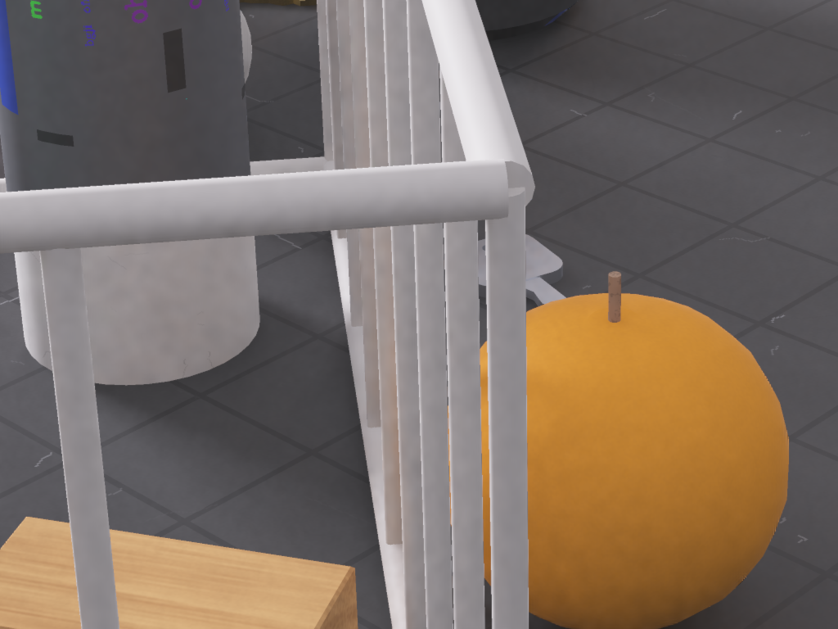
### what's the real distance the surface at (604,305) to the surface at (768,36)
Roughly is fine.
12 inches

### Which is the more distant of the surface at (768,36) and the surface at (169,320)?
the surface at (768,36)

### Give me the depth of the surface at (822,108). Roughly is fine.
30 inches

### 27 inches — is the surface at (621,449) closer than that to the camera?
yes

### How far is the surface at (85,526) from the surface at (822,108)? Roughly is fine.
19 inches

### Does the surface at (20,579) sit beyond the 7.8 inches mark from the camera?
yes

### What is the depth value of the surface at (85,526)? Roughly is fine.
12 inches

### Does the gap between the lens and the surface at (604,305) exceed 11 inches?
yes

